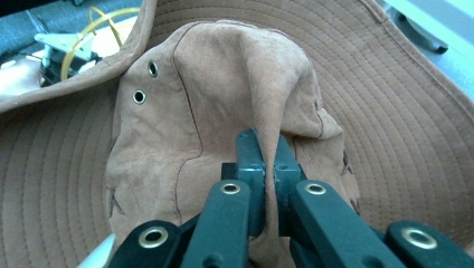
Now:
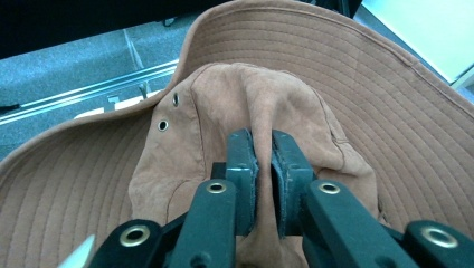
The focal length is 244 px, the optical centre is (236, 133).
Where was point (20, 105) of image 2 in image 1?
out of view
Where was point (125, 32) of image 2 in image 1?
[31, 16]
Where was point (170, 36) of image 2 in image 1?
[84, 16]
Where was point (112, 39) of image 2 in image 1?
[16, 24]
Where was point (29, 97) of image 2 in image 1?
out of view
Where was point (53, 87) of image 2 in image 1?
out of view
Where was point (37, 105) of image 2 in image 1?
out of view
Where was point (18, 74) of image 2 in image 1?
out of view
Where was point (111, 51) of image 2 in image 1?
[18, 38]
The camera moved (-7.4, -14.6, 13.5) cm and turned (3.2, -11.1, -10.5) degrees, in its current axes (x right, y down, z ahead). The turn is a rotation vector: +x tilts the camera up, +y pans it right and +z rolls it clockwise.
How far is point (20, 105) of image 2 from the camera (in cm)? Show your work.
Match in image 1: out of view, so can't triangulate
Depth by eye: about 117.2 cm
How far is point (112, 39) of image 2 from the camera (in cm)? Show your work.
Match in image 1: (16, 24)
Lens distortion: small
Without the rotation = (16, 24) rotated by (-3.2, 11.1, 10.5) degrees = (111, 24)
Parallax in y = 24 - 39 = -15 px
Pixels from centre = 24 - 133 = -109 px
Depth = (focal length * move down - pixels from centre * move ahead) / parallax = (244 * (-14.6) - (-109) * 13.5) / (-15) = (-3562.4 - (-1471.5)) / (-15) = -2090.9 / (-15) = 139.4 cm
